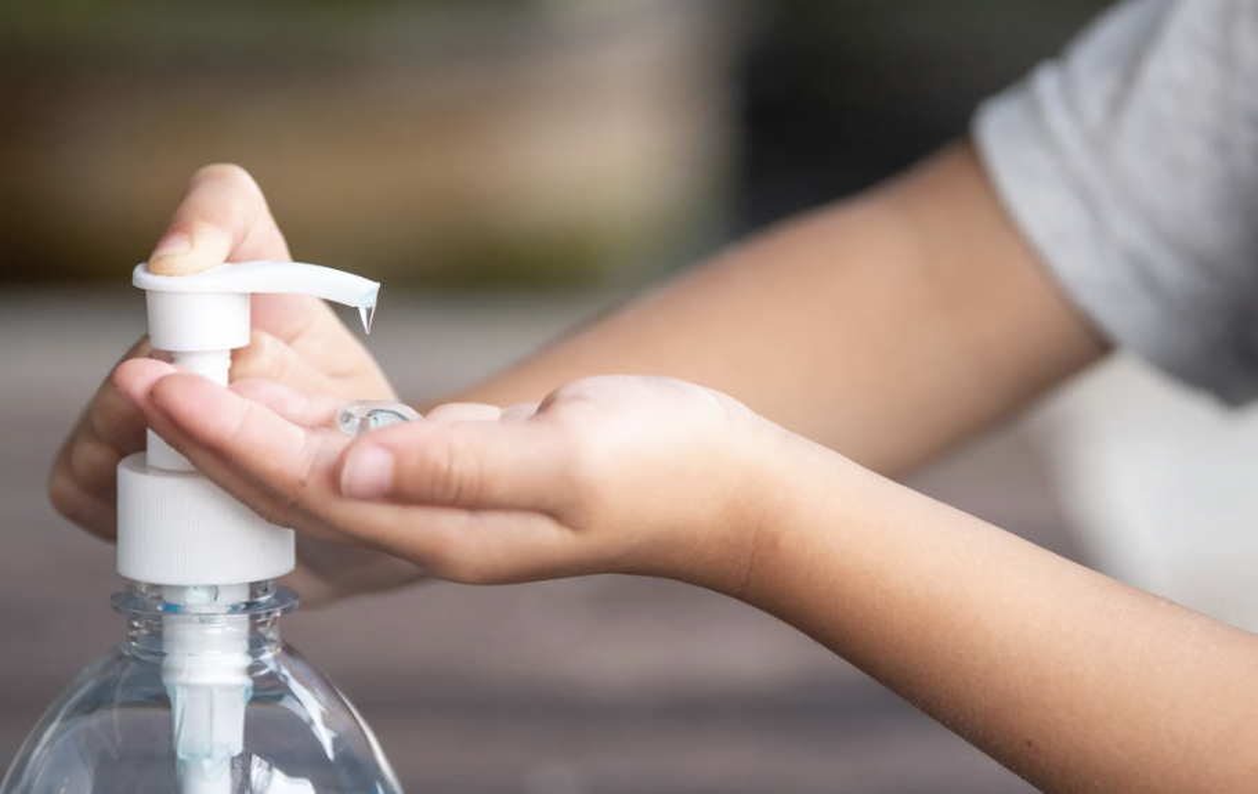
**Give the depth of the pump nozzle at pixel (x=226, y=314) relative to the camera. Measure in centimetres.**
Approx. 40.9 cm.

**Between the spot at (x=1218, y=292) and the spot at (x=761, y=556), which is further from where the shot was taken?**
The spot at (x=1218, y=292).

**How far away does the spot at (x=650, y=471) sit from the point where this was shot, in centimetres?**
Approx. 40.3 cm.

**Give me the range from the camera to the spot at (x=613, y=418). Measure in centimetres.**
Approx. 40.0 cm.

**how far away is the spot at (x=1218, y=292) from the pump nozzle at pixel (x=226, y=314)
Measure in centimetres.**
Approx. 29.4 cm.

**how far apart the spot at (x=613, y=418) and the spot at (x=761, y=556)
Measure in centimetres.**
Approx. 4.5 cm.

